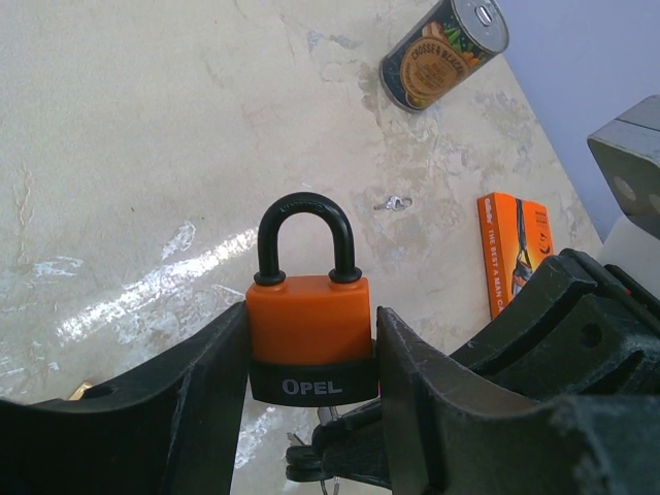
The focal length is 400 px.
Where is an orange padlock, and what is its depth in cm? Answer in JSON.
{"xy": [309, 325], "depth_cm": 13.2}
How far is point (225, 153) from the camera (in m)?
0.319
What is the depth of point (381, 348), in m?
0.126
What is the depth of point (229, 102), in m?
0.331
